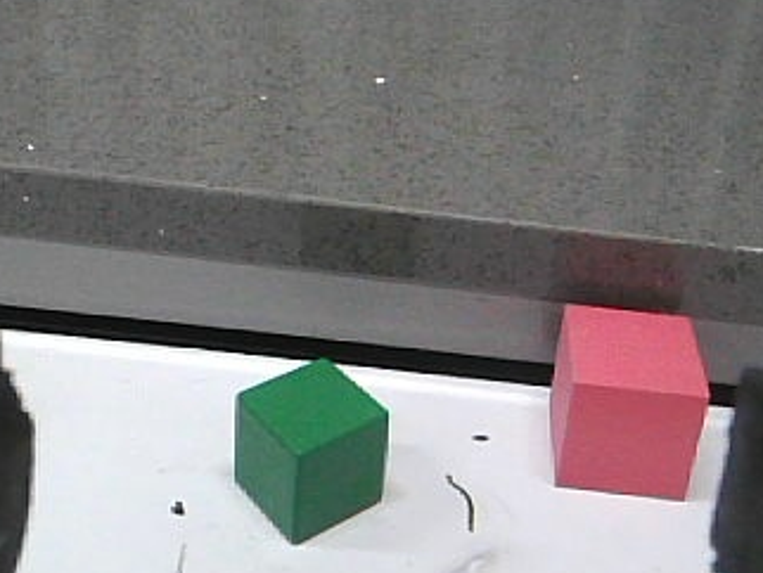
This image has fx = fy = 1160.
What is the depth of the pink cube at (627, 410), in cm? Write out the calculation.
Real size ≈ 8.1 cm
Endpoints: (619, 490), (638, 313)
Size in the image = √((638 − 619)² + (490 − 313)²) = 178 px
Distance from the camera = focal length × real size ÷ size in the image = 1160 × 8.1 ÷ 178 = 52.8 cm
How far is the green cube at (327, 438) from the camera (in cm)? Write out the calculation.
Real size ≈ 7.2 cm
Endpoints: (240, 482), (385, 410)
Size in the image = √((385 − 240)² + (482 − 410)²) = 162 px
Distance from the camera = focal length × real size ÷ size in the image = 1160 × 7.2 ÷ 162 = 51.6 cm
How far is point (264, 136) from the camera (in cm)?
61.3
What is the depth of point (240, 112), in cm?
63.7
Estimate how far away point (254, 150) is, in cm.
59.6
